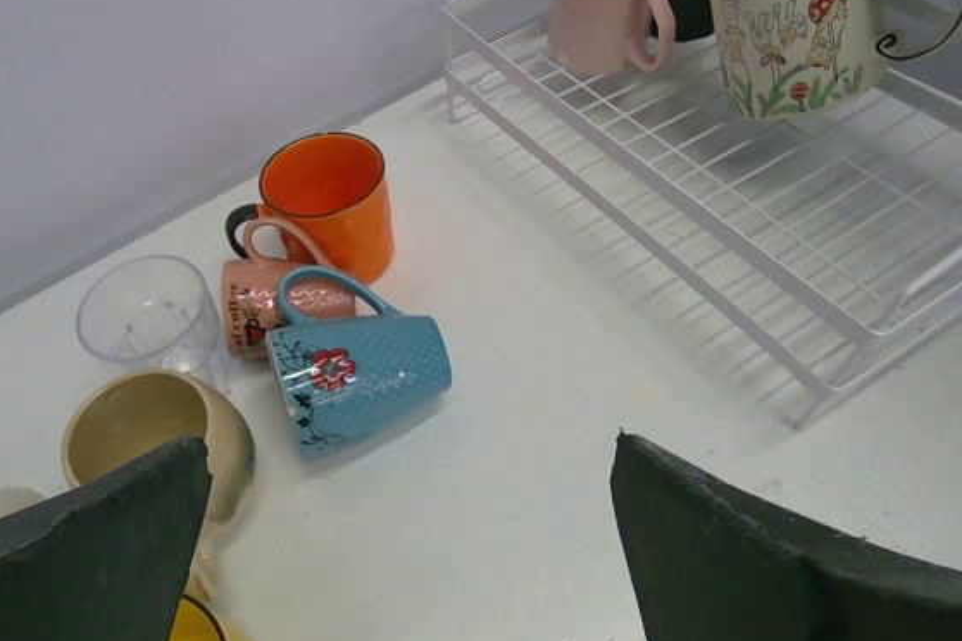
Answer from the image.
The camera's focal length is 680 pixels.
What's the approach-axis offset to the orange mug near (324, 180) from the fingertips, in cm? I'd say 35.5 centimetres.
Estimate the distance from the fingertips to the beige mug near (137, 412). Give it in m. The beige mug near (137, 412) is 0.297 metres away.
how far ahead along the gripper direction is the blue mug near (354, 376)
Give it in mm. 165 millimetres forward.
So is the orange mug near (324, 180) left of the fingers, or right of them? For the orange mug near (324, 180), it's left.
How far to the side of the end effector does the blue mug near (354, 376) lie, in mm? It comes to 35 millimetres to the left.
